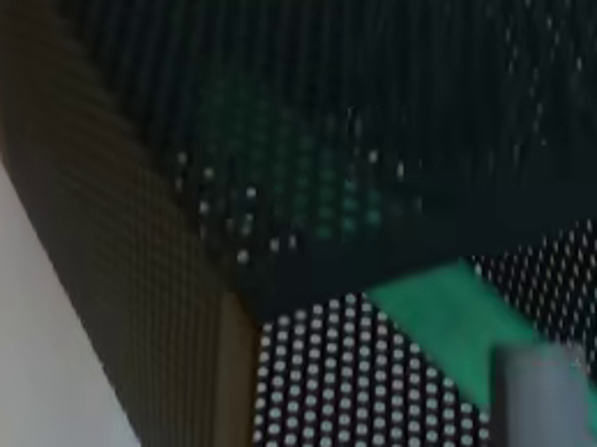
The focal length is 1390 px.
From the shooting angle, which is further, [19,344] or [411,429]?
[19,344]

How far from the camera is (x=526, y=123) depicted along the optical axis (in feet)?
0.56

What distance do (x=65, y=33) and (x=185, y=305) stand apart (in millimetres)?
44

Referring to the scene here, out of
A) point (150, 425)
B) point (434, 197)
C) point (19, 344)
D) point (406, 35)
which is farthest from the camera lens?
point (19, 344)

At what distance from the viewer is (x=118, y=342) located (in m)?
0.21

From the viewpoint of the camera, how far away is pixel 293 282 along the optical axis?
0.15m

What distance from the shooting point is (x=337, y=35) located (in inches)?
7.19

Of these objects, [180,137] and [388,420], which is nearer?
[180,137]

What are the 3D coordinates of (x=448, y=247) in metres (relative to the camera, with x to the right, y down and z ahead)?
(0.017, 0.003, 0.156)

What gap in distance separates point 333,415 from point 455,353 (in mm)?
22

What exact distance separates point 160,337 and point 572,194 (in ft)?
0.19

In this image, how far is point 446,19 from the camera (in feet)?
0.61

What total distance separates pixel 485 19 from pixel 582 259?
47 mm

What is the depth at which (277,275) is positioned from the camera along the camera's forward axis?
0.500 ft

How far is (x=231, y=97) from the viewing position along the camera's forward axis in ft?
0.57

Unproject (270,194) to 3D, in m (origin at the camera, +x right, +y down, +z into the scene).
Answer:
(-0.003, -0.003, 0.161)

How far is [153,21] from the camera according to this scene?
0.604ft

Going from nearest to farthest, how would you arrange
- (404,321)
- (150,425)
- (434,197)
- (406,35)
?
(434,197) < (406,35) < (150,425) < (404,321)

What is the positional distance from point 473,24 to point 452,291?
0.06m

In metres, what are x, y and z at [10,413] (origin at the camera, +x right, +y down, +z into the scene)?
(-0.065, 0.043, 0.313)

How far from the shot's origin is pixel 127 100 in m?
0.17

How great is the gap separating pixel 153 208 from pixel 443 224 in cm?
3.6

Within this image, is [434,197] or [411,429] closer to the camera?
[434,197]
